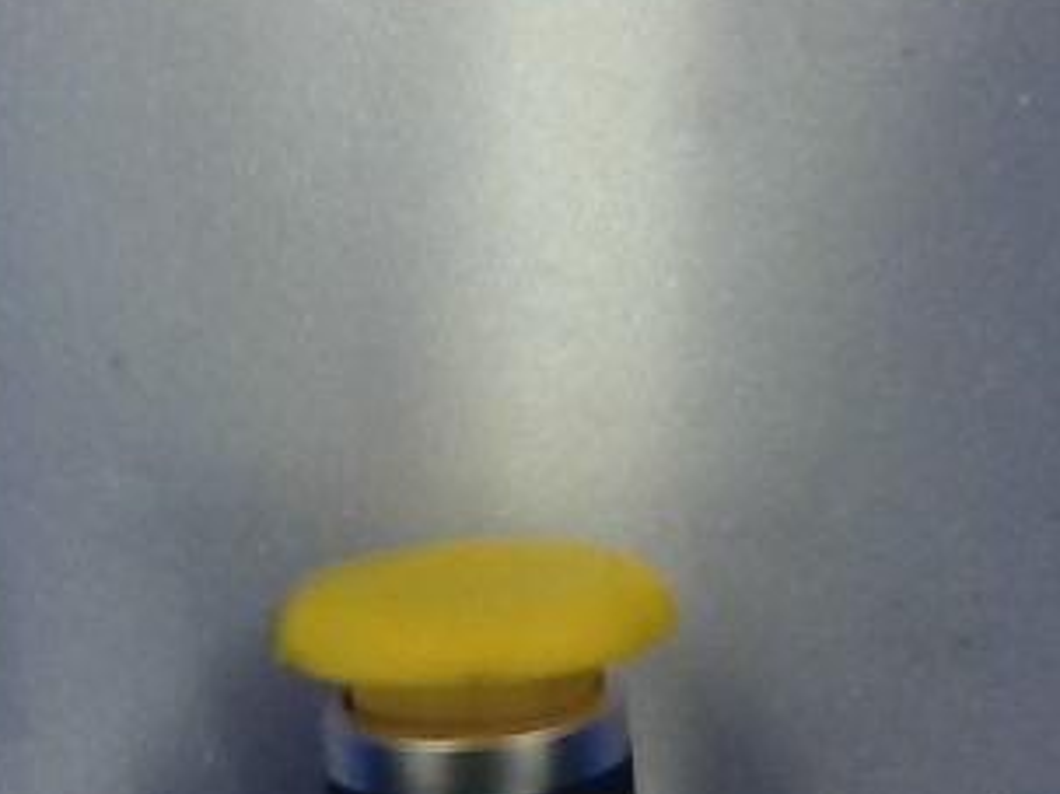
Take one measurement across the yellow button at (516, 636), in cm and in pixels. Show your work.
Physical span ≈ 3.8 cm
Edge pixels: (274, 636), (659, 636)
Span in the image = 659 - 274 = 385 px
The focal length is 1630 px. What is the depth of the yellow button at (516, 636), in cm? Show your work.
Depth = focal length · physical span / span in the image = 1630 · 3.8 / 385 = 16.1 cm
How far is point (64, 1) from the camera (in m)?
0.181
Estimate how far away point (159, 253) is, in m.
0.180
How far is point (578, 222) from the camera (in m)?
0.181
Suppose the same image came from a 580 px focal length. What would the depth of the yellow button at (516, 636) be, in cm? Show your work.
Depth = focal length · physical span / span in the image = 580 · 3.8 / 385 = 5.7 cm
